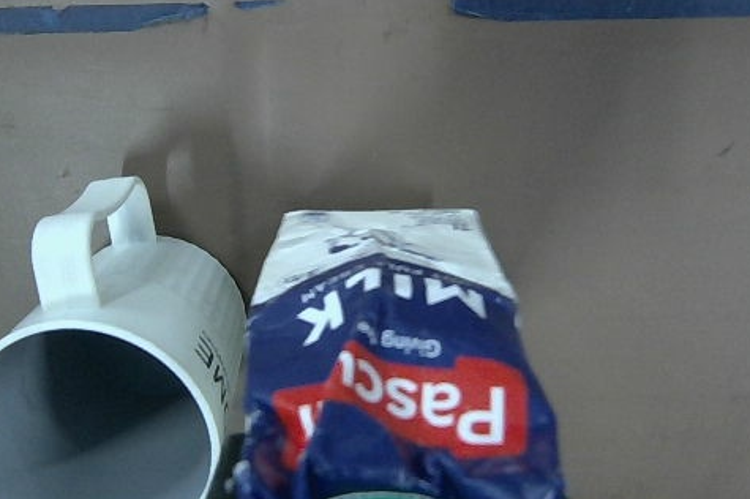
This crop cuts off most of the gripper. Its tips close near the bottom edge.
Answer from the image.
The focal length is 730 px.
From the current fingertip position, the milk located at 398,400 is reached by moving 0.3 centimeters to the right, 2.5 centimeters up and 1.9 centimeters back.
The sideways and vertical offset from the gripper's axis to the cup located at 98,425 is 10.1 centimeters to the left and 3.8 centimeters down.
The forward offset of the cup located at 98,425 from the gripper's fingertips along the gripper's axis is 12.7 centimeters.
